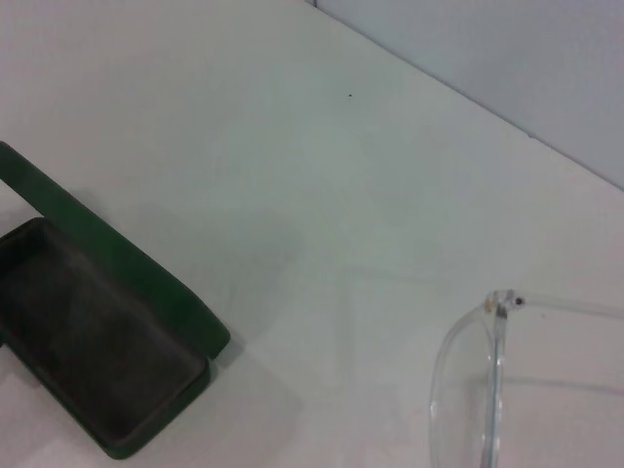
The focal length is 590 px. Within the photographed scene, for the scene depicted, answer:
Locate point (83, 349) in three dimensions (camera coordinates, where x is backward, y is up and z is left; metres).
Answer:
(-0.317, -0.061, 0.125)

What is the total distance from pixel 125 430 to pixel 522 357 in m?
0.211

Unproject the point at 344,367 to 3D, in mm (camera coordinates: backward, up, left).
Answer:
(-319, -71, -14)

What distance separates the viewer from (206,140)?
1.452ft

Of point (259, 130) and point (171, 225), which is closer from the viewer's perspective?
point (171, 225)

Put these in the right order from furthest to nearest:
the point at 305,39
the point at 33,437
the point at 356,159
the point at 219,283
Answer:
the point at 305,39 → the point at 356,159 → the point at 219,283 → the point at 33,437

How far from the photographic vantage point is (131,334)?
324 millimetres

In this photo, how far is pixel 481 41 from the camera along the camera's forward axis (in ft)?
1.462

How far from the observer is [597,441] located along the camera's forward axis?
297 mm

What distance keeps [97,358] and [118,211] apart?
11.1 cm

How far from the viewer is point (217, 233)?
38.0cm

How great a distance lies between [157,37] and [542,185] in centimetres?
35.6

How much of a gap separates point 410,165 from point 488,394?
18.4 centimetres

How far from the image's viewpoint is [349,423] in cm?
29.7

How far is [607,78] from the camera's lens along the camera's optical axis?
15.11 inches

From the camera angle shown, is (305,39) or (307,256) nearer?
(307,256)

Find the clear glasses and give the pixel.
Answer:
[507, 390]

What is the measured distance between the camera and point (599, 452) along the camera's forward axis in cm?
29.3
